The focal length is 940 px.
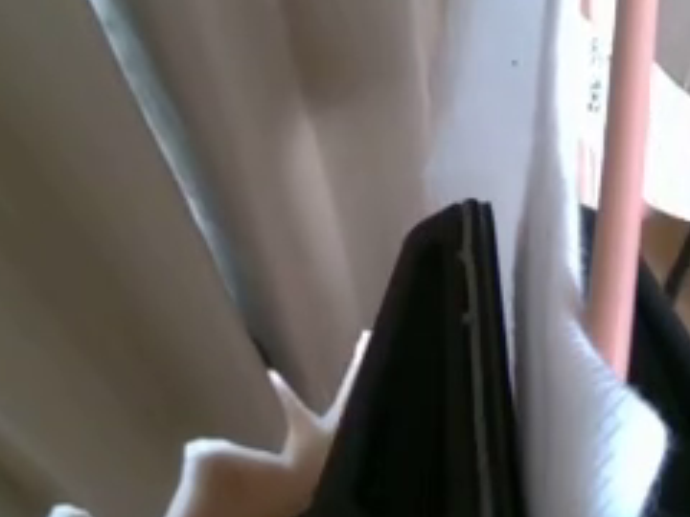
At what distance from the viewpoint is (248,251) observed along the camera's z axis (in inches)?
35.47

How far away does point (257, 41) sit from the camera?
0.725 metres

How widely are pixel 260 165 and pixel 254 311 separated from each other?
0.258m

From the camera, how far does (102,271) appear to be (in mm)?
832

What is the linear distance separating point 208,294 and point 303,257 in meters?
0.126

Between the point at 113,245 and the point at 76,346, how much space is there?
0.529 feet

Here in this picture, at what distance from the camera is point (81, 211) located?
0.750 meters

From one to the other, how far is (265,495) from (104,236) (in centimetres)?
60.9

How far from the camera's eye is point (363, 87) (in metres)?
0.821

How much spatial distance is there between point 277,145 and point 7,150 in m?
0.232

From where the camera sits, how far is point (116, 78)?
0.627 m

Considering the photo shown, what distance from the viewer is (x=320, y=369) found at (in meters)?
1.228

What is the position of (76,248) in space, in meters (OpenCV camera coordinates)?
(-0.216, -0.008, 0.794)

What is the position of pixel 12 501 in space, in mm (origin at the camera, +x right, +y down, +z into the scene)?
(-378, 279, 1119)

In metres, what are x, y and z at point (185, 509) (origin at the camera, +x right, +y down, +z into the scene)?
(-0.211, 0.339, 1.290)

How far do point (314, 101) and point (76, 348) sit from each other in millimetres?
328

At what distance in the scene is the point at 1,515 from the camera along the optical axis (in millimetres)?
1121

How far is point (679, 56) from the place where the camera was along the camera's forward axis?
1.103 metres
